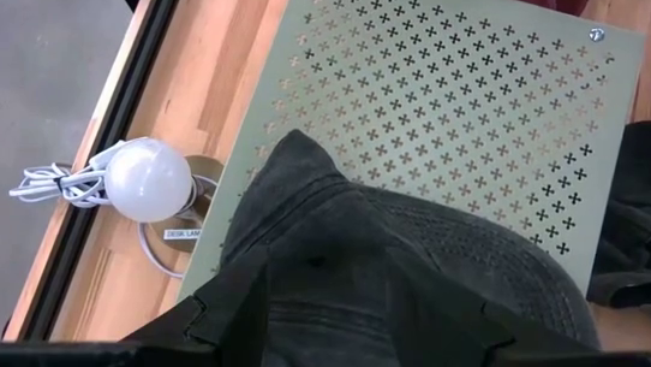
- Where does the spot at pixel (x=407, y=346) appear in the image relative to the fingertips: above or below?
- In the image, the spot at pixel (x=407, y=346) is below the fingertips.
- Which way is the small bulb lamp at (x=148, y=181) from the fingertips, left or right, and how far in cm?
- Lining my fingers up with the small bulb lamp at (x=148, y=181) takes a sideways move of 10.5 centimetres left.
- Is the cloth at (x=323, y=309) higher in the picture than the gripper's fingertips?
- No.
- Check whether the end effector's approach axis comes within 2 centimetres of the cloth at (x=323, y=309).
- No
